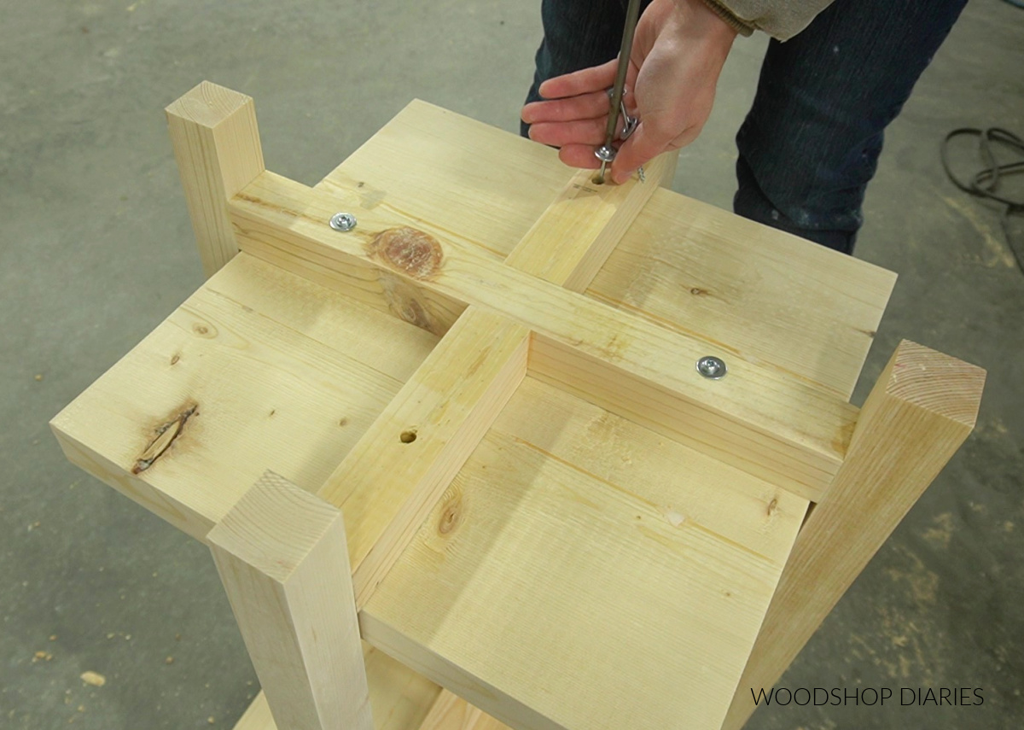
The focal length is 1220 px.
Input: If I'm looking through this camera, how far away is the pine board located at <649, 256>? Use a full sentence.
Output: The z-distance from the camera to the pine board located at <649, 256> is 81.2 centimeters.
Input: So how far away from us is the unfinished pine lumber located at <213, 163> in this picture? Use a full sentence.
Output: The estimated depth of the unfinished pine lumber located at <213, 163> from the camera is 74.3 centimeters.
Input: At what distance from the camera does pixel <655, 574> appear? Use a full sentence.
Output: The distance between the lens and pixel <655, 574> is 65.6 centimeters.
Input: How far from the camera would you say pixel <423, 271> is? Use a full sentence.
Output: Relative to the camera, pixel <423, 271> sits at a depth of 73.6 centimeters.
